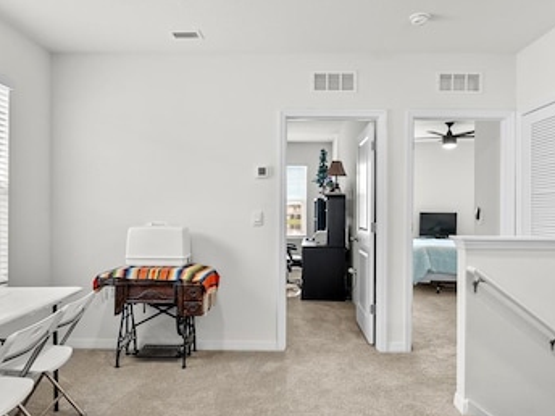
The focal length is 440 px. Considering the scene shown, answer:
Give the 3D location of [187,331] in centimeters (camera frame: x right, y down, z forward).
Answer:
(-75, 104, 370)

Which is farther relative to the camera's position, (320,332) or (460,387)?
(320,332)

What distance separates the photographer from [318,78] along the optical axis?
3925mm

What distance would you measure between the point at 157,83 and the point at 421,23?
228 cm

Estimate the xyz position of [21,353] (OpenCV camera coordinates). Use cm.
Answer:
(-122, 70, 210)

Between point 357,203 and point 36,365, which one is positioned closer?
point 36,365

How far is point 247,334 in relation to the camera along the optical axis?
12.9ft

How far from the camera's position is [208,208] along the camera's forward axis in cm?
396

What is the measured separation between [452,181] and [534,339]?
611cm

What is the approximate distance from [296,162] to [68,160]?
5.01m

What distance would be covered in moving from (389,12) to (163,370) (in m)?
3.17

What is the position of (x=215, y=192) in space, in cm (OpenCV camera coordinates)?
(-56, -14, 396)

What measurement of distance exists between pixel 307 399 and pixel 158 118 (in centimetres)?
266

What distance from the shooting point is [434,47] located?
3737 mm

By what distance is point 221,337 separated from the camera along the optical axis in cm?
394

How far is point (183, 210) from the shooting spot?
398 cm

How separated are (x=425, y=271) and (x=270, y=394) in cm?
444

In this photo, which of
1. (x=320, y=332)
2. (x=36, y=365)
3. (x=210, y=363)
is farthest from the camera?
(x=320, y=332)

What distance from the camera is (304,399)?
297cm

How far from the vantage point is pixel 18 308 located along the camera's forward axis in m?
2.40

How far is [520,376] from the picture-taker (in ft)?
9.16

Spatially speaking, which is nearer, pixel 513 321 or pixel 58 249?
pixel 513 321

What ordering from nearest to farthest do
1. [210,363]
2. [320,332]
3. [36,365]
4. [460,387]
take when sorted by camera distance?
[36,365] < [460,387] < [210,363] < [320,332]
